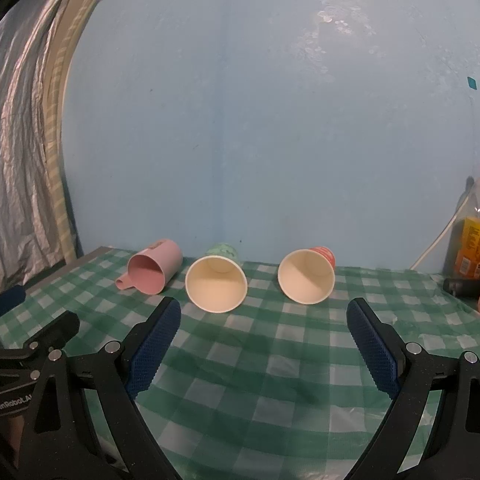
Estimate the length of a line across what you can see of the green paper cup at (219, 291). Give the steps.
Actual size ≈ 8.4 cm
Opposite edges: (202, 257), (229, 311)
Apparent size = √((229 − 202)² + (311 − 257)²) = 60 px
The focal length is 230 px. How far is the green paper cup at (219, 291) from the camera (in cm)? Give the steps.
Distance = focal length × actual size ÷ apparent size = 230 × 8.4 ÷ 60 = 32.2 cm
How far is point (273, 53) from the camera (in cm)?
32.3
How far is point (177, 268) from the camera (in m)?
0.38
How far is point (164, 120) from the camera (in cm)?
39.4
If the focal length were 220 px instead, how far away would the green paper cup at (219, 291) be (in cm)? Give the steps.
Distance = focal length × actual size ÷ apparent size = 220 × 8.4 ÷ 60 = 30.8 cm
